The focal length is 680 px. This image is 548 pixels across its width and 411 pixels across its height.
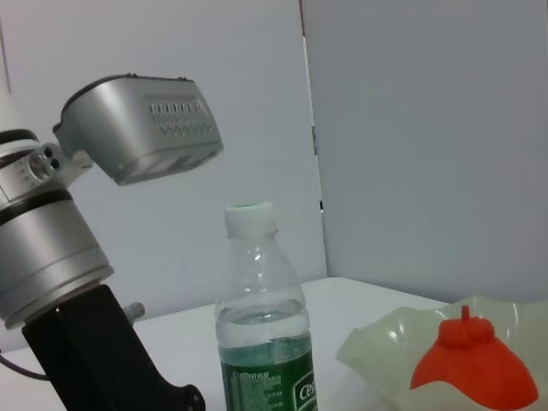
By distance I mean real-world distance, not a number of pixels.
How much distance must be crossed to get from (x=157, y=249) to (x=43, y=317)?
1.912ft

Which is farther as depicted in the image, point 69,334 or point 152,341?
point 152,341

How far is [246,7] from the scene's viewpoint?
0.930 m

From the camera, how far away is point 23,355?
80.3 centimetres

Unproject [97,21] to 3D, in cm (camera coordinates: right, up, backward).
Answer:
(-21.4, 22.3, -84.6)

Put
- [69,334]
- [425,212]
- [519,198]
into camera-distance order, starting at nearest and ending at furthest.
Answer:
1. [69,334]
2. [519,198]
3. [425,212]

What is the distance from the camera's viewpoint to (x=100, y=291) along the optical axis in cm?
34.1

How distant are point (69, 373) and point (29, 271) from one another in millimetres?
51

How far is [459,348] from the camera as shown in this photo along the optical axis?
17.88 inches

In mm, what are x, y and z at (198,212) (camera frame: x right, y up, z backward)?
(-103, -10, -926)

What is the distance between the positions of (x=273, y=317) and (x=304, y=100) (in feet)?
1.995

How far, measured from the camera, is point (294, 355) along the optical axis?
1.375 feet

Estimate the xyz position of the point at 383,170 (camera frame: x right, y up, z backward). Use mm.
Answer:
(143, 46, -883)

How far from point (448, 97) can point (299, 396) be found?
46.3 centimetres

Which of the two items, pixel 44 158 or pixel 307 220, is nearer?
pixel 44 158

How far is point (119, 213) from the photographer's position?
0.881m

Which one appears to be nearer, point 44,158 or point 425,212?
point 44,158

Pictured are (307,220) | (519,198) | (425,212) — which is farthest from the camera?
(307,220)

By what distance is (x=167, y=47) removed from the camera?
2.908 feet

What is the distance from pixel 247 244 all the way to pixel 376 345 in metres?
0.177

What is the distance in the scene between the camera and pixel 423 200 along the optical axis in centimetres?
82.9

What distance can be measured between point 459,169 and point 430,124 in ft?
0.218

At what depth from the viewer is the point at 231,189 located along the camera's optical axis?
0.945m
